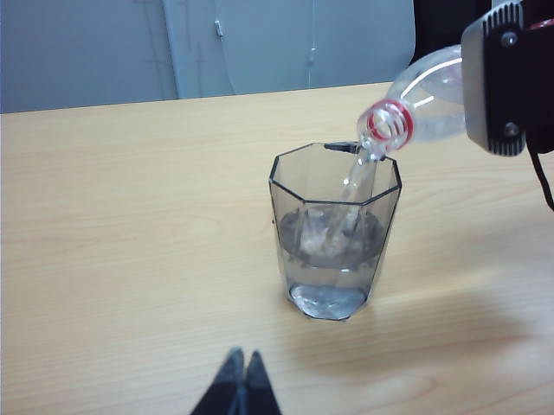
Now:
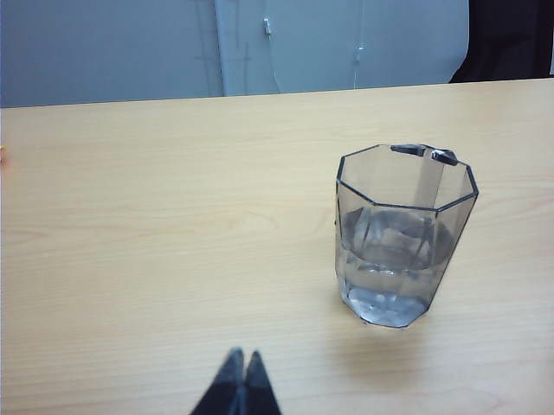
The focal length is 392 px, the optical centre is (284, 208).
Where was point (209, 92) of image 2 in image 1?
[162, 95]
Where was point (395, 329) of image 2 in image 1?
[337, 322]
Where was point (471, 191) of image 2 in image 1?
[395, 184]
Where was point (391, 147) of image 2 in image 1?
[325, 145]
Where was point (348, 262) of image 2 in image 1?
[288, 260]
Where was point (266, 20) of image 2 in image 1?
[217, 22]
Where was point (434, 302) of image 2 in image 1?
[371, 293]
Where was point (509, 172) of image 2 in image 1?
[447, 164]
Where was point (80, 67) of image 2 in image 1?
[23, 73]
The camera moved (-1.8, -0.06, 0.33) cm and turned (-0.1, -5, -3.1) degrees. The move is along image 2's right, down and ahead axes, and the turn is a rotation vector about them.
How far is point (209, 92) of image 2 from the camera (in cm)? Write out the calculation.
Match in image 1: (162, 95)
Lens distortion: small
Without the rotation = (162, 95) rotated by (0.1, 5, 3.1) degrees = (205, 91)
Shift in x = 205 − 209 = -4 px, too small to triangulate
Depth by eye ≈ 178.8 cm
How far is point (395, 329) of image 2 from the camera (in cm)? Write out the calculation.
Match in image 1: (337, 322)
Lens distortion: small
Without the rotation = (337, 322) rotated by (0.1, 5, 3.1) degrees = (366, 327)
Shift in x = 366 − 395 = -29 px
Pixels from centre = 366 − 284 = 82 px
Depth = (focal length × move right − pixels from centre × move ahead) / shift = (392 × (-1.8) − 82 × 0.33) / (-29) = (-705.6 − 27.06) / (-29) = -732.66 / (-29) = 25.3 cm
